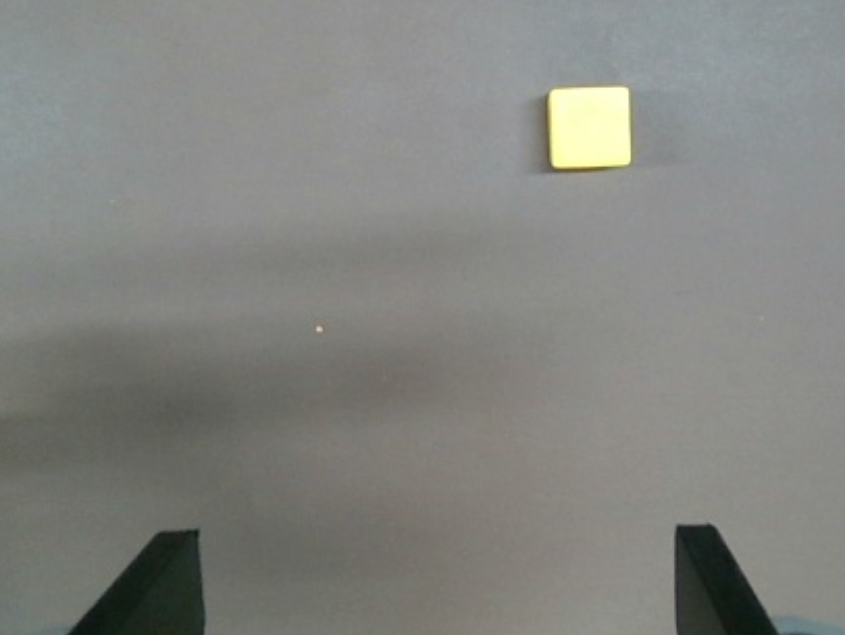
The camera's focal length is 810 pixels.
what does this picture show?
a yellow block sits on a plain grey surface, with two dark gripper fingers poking in at the bottom corners.
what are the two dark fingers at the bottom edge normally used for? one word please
gripping
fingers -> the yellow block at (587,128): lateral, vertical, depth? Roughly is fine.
0.07 m right, 0.10 m up and 0.35 m forward
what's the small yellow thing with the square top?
a block
